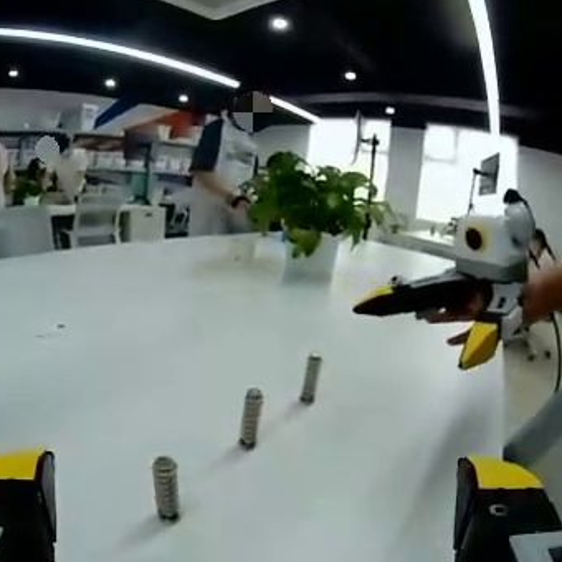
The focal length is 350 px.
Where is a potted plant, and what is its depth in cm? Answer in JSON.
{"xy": [321, 205], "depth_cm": 85.7}
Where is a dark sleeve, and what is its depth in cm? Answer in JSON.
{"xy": [207, 152], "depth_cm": 169.1}
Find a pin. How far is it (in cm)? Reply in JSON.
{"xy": [255, 399], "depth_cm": 27.1}
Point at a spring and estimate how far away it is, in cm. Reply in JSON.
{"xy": [166, 481], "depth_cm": 18.9}
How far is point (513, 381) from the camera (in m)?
2.087
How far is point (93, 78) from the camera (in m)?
3.909
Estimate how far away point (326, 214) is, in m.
0.857
